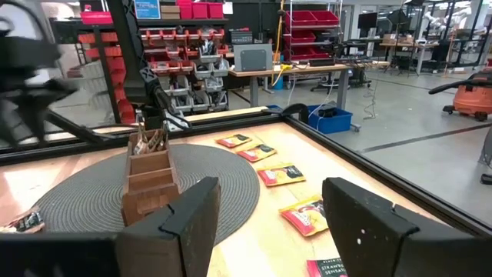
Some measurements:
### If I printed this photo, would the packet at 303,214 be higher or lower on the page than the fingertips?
The packet at 303,214 is lower in the photo.

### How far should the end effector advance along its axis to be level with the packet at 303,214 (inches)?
That'd be 8.0 in.

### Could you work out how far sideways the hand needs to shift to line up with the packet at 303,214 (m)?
From here, 0.070 m to the right.

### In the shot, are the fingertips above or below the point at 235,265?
The fingertips appear above the point at 235,265 in the shot.

